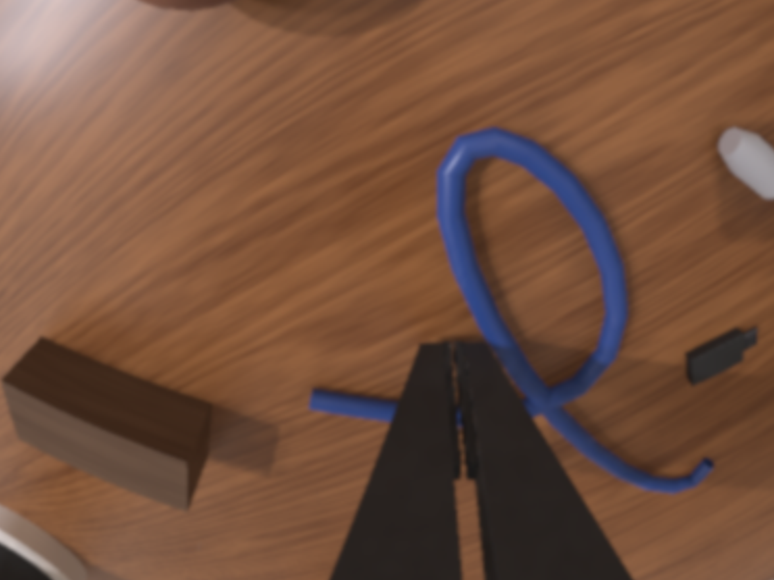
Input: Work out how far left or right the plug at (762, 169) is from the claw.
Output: Just about 8.0 centimetres to the right.
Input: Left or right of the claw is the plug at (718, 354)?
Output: Easy: right.
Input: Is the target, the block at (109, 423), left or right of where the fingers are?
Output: Easy: left.
